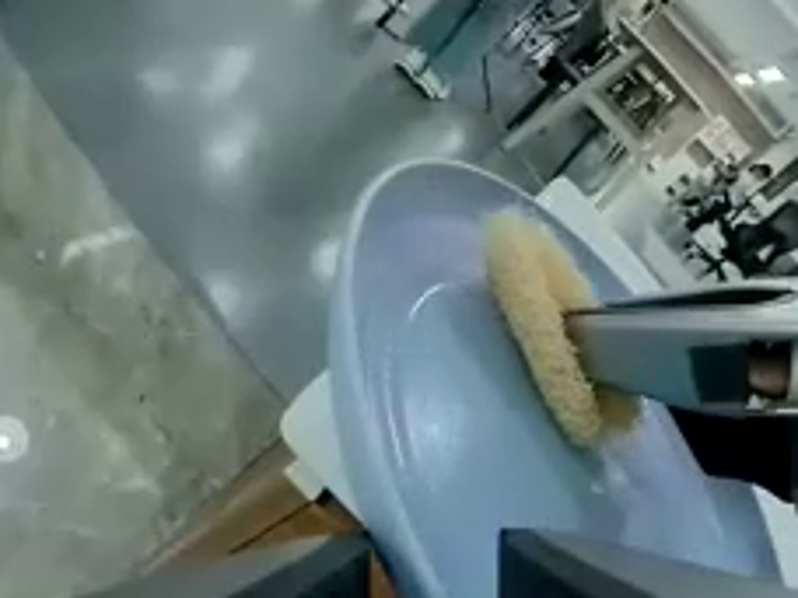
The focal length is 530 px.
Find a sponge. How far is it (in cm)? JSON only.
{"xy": [540, 323], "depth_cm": 19.0}
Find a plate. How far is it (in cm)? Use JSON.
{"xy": [442, 417], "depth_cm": 14.0}
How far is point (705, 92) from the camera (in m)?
5.074
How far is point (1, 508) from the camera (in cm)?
59.3
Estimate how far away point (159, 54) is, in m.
1.011
